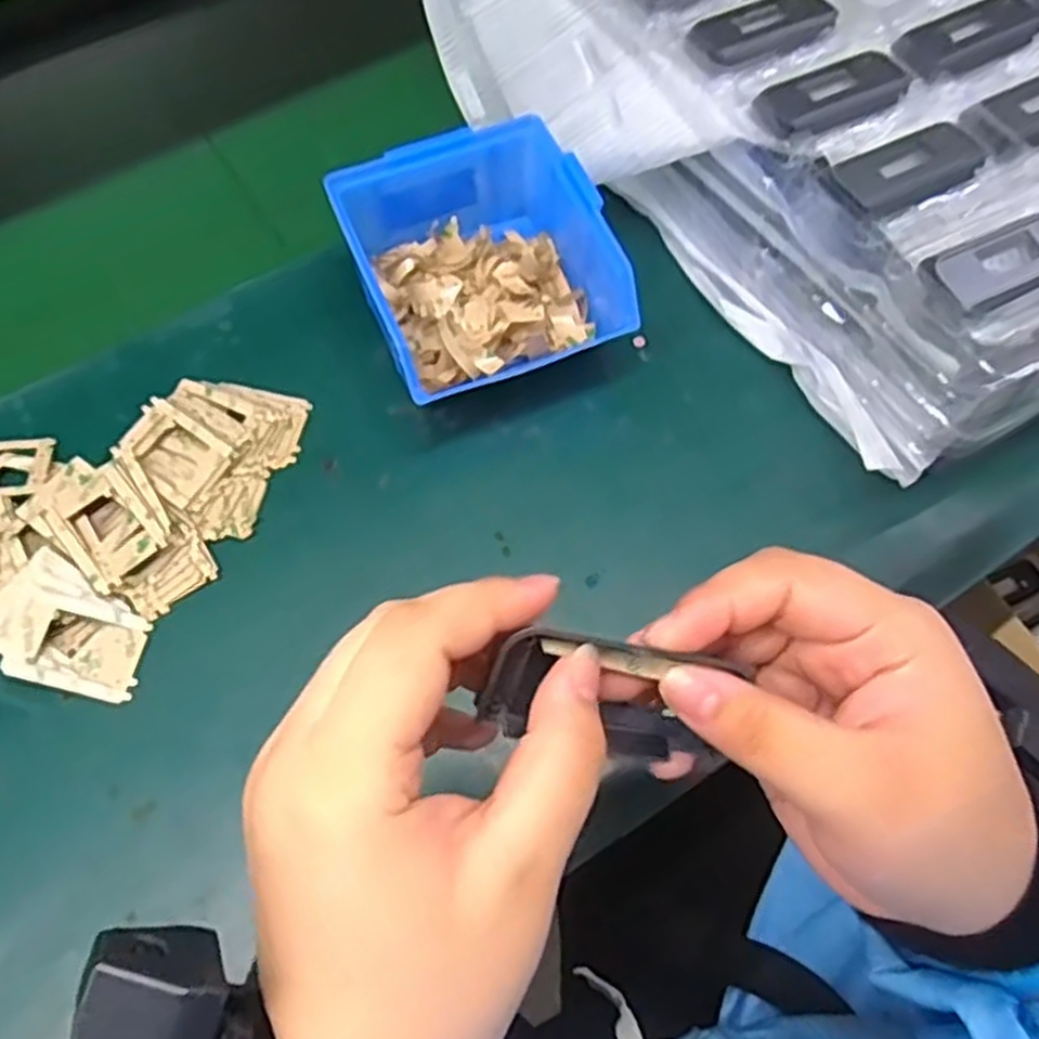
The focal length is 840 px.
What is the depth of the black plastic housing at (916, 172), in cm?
40.0
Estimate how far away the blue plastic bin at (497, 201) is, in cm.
44.3
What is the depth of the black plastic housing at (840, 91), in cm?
42.1
